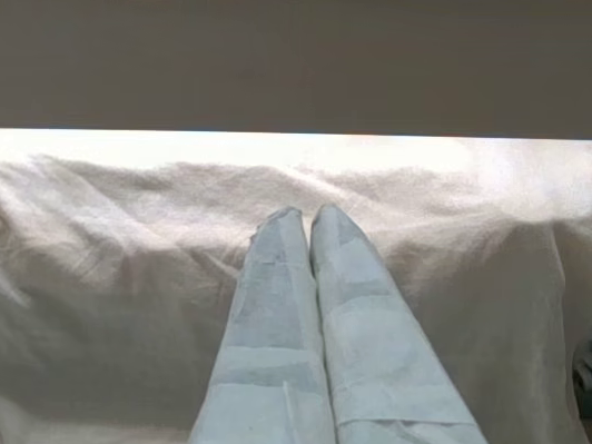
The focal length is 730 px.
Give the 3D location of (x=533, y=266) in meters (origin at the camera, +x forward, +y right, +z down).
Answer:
(0.671, 0.214, 0.041)

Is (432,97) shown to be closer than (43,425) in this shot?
Yes

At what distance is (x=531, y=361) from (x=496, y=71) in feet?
1.167

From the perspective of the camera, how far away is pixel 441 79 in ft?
1.395

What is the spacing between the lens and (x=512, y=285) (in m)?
0.674

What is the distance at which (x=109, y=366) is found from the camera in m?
0.726

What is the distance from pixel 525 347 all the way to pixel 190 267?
32.4cm

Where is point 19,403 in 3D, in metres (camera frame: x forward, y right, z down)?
(0.726, -0.288, 0.189)

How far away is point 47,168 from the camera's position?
0.728 metres

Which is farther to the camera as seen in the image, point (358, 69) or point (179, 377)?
point (179, 377)

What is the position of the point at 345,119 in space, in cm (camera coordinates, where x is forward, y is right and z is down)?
(44.6, 2.9, -6.1)

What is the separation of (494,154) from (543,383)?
230mm

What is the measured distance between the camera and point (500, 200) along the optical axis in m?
0.688

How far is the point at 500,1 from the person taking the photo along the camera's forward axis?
0.395 meters

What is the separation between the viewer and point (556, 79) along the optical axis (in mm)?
425

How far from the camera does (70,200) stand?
71.9cm

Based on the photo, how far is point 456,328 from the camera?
2.256 ft

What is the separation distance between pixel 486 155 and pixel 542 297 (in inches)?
6.13

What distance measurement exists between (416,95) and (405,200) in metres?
0.286

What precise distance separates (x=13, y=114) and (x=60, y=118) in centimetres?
2.9

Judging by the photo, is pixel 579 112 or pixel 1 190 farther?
pixel 1 190
